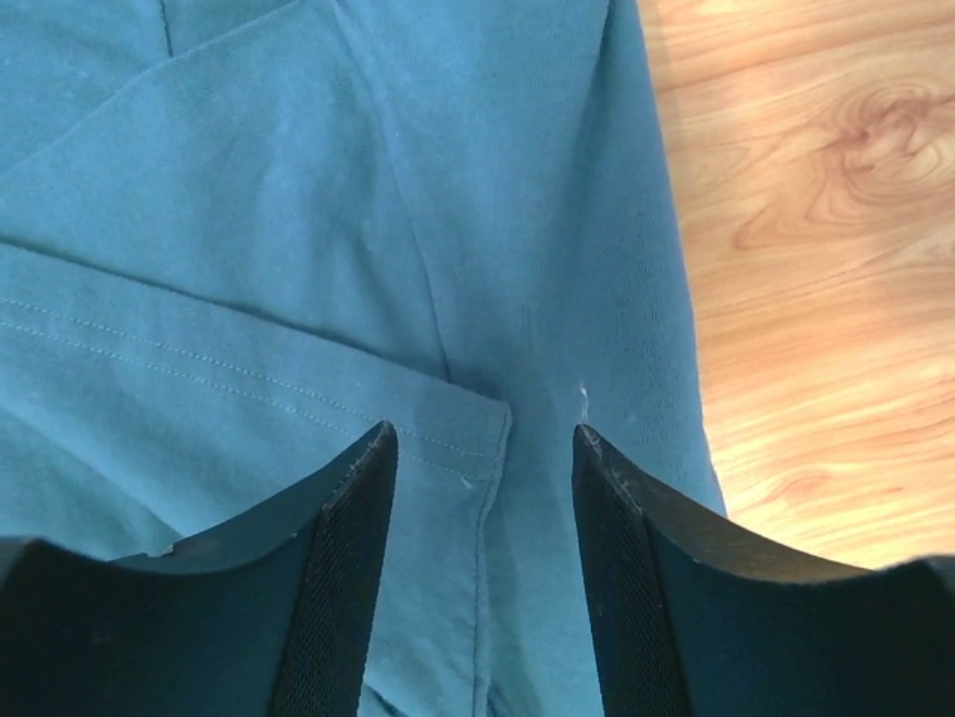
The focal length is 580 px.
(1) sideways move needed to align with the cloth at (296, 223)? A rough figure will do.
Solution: 5 cm left
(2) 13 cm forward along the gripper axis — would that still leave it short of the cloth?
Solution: nope
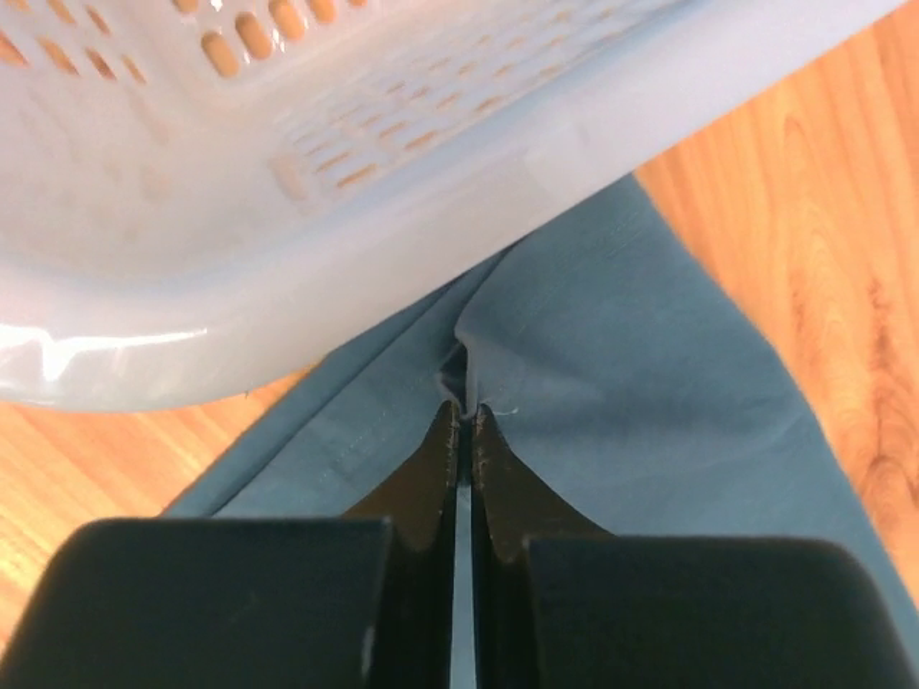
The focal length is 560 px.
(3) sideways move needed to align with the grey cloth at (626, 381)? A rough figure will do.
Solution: 6 cm right
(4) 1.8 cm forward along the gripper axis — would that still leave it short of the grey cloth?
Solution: yep
